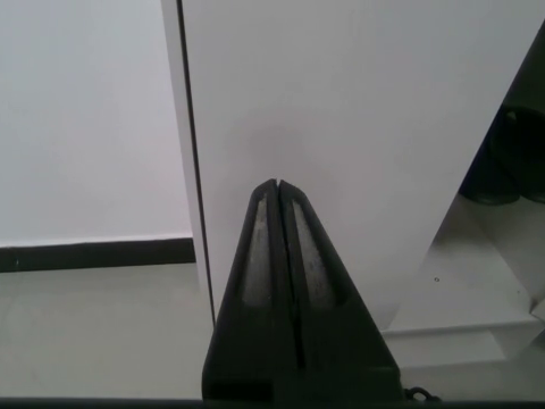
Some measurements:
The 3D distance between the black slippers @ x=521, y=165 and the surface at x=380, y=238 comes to 20.7 centimetres.
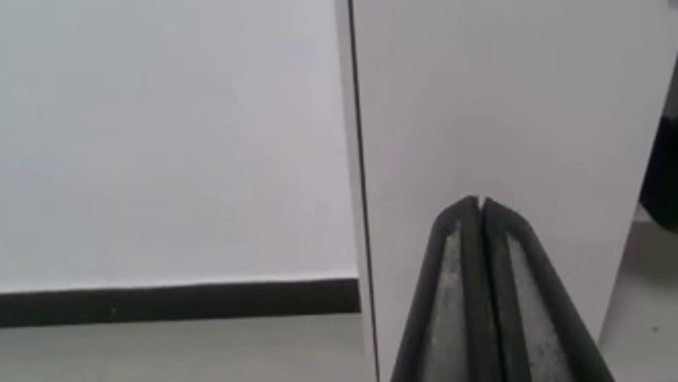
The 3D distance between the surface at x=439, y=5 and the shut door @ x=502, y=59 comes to 6.2 centimetres.
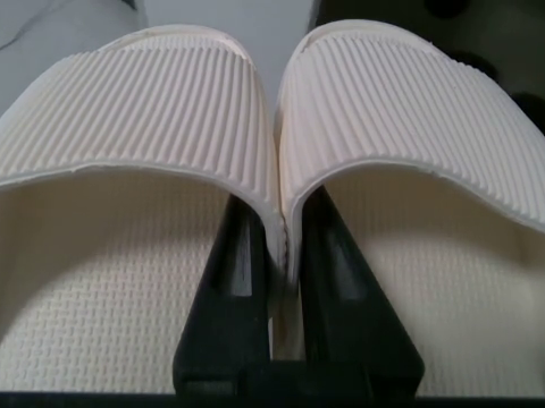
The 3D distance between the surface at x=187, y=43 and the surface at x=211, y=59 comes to 2.2 centimetres.
